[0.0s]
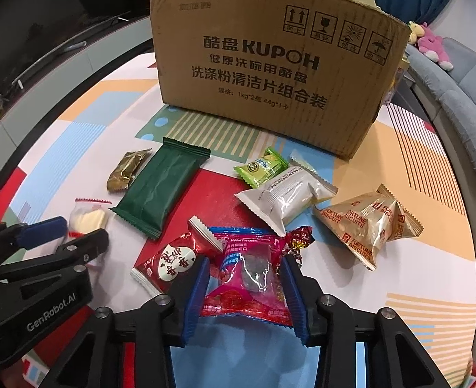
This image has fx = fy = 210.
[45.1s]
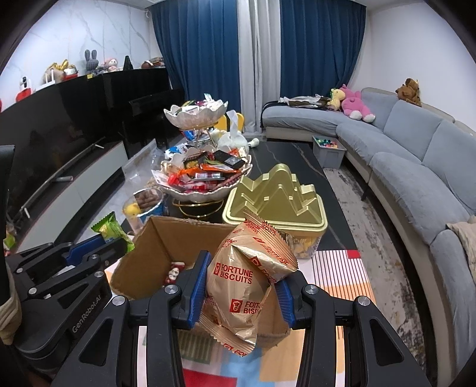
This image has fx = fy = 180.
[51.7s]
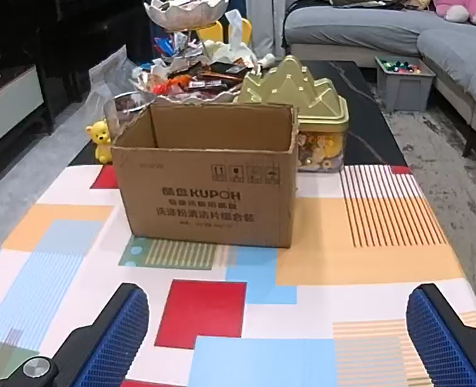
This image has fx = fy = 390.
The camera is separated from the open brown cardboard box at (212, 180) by 0.471 m.
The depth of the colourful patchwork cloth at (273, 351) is 0.388 m.
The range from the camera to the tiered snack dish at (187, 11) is 0.750 m.
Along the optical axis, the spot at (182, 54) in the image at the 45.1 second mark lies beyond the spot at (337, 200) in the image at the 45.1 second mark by 1.212 m.
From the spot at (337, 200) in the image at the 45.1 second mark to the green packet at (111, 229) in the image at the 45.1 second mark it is 0.584 m.
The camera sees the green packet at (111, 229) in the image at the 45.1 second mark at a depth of 0.137 m.
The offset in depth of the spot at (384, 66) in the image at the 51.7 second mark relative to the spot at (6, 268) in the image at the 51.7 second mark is 1.362 m.
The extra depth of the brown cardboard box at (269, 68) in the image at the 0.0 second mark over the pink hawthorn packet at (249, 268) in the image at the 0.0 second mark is 0.045 m.
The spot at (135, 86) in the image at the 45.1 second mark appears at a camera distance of 1.453 m.
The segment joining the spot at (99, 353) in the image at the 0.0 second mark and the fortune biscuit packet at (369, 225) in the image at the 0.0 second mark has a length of 0.159 m.
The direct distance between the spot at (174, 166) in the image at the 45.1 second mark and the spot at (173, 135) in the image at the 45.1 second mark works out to 1.728 m.
